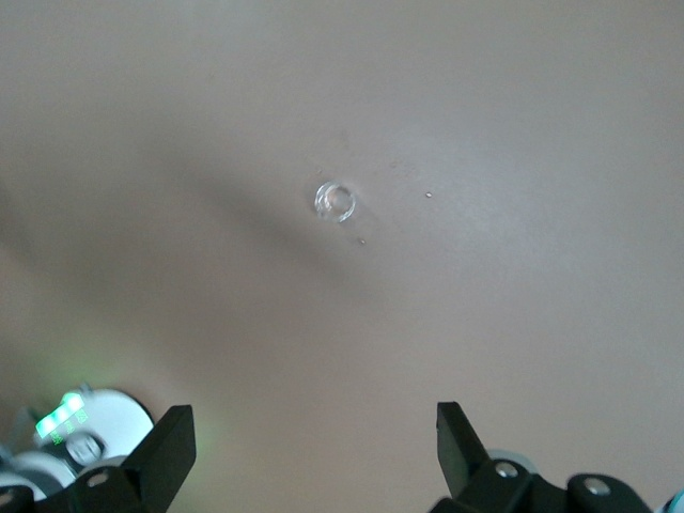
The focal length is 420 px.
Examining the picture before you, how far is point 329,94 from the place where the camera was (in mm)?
565

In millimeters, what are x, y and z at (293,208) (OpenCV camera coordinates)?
(-73, -71, 596)

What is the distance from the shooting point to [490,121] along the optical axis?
21.63 inches

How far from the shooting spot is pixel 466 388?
0.613 metres

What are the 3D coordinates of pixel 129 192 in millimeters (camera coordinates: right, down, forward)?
(-323, -98, 618)

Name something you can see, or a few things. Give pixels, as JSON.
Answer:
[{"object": "tiny transparent ring", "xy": [336, 202]}]

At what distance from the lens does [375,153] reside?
0.571 meters

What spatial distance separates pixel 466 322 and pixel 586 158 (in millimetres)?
272

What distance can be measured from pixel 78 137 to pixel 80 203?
0.324 ft

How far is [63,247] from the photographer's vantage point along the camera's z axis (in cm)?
64.6

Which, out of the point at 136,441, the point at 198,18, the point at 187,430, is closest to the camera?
the point at 187,430

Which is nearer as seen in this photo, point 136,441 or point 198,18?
point 198,18

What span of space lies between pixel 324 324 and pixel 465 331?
207 mm

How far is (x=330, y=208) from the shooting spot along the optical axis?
0.590 meters

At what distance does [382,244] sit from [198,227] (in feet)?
0.898

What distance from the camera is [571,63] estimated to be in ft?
1.731

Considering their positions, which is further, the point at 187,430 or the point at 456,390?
the point at 456,390

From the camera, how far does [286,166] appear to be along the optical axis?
1.925ft
